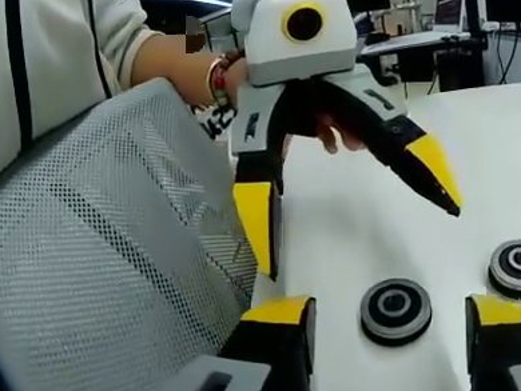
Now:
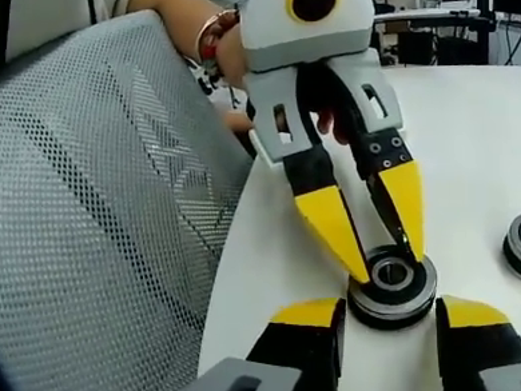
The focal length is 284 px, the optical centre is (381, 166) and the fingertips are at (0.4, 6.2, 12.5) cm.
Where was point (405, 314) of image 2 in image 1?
[406, 333]
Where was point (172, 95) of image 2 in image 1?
[189, 149]
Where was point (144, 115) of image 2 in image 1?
[166, 171]
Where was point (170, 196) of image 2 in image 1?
[197, 240]
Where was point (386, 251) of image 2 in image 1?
[389, 284]
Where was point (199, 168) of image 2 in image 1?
[214, 205]
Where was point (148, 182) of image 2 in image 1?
[178, 232]
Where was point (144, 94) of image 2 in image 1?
[164, 154]
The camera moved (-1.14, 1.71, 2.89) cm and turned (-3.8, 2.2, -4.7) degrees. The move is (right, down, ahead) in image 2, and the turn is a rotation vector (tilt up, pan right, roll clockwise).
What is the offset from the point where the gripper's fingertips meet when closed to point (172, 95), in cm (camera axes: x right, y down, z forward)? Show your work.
Match in image 1: (189, 149)
Lens distortion: too large to triangulate
Estimated depth: about 18.7 cm
Right of the camera: about -17.7 cm
Down from the camera: about -6.1 cm
Offset = (right, down, depth) - fingertips = (-17.7, -6.1, 18.7) - (0.4, 6.2, 12.5) = (-18.1, -12.3, 6.2) cm
Between the fingers? no
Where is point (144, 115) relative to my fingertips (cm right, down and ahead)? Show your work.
Match in image 1: (166, 171)
Lens distortion: too large to triangulate
Estimated depth: about 15.3 cm
Right of the camera: about -17.6 cm
Down from the camera: about -3.8 cm
Offset = (right, down, depth) - fingertips = (-17.6, -3.8, 15.3) - (0.4, 6.2, 12.5) = (-18.0, -10.0, 2.8) cm
Between the fingers? no
